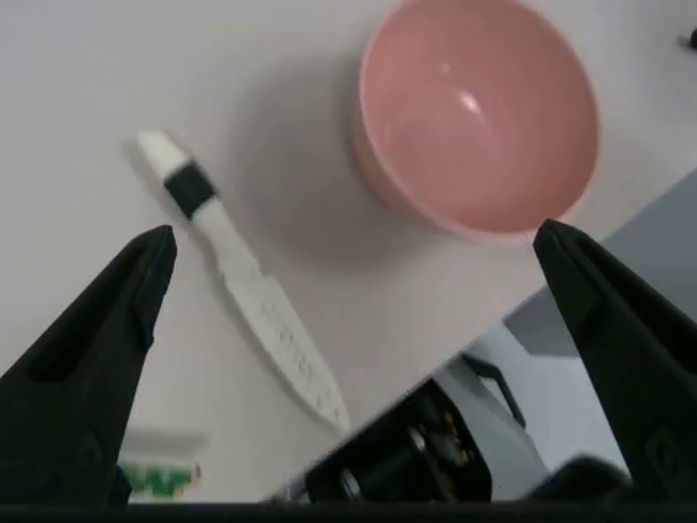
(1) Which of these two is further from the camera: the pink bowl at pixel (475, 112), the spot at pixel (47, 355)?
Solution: the pink bowl at pixel (475, 112)
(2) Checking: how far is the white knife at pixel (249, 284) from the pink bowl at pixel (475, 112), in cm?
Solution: 19.5 centimetres
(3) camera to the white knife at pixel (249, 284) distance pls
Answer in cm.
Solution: 28.3 centimetres
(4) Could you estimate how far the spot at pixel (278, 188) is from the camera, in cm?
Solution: 30.6 centimetres
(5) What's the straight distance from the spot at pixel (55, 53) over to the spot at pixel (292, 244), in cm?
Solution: 18.3 centimetres
